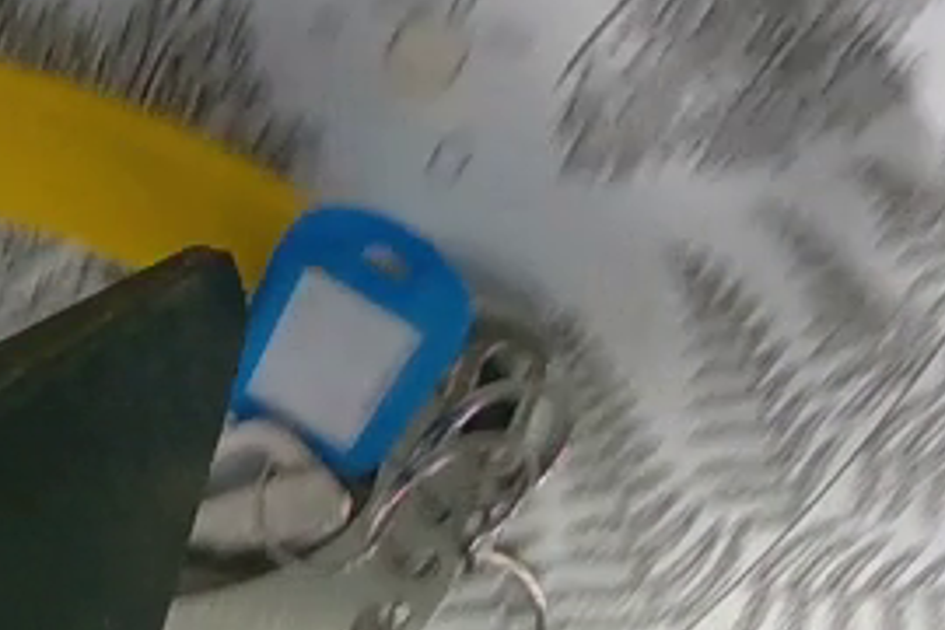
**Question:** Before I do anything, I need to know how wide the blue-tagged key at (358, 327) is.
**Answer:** 0.023 m or so.

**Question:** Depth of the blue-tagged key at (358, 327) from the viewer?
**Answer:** 0.151 m.

